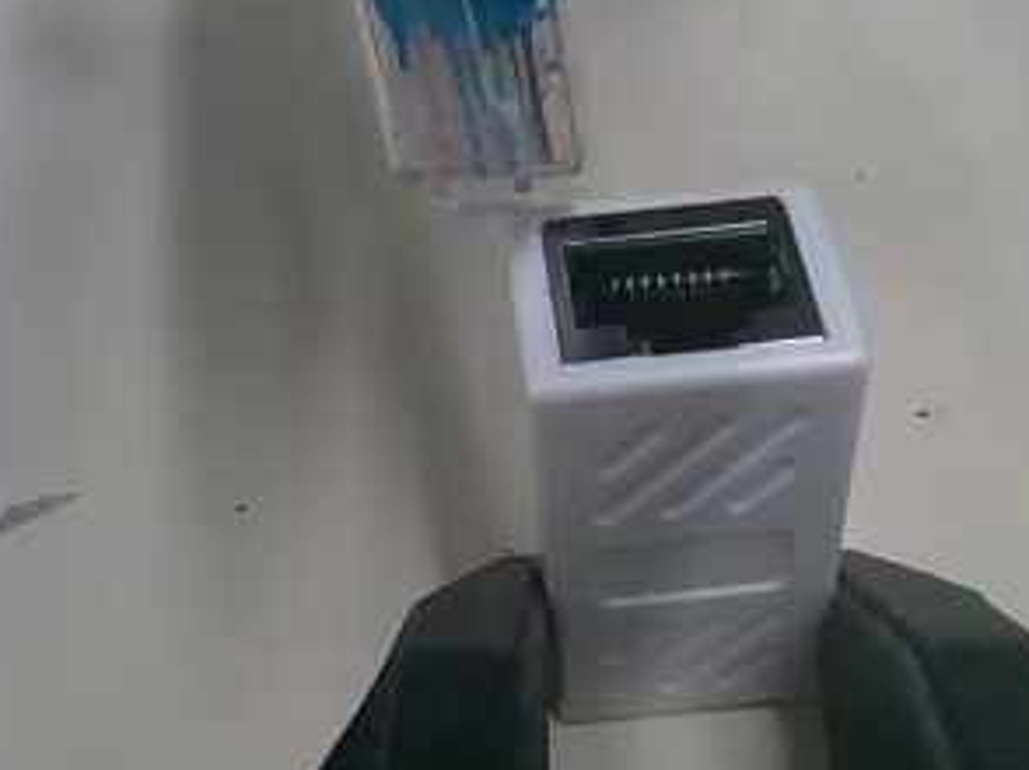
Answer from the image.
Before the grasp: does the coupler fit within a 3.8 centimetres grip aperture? yes
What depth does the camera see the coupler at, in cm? 8
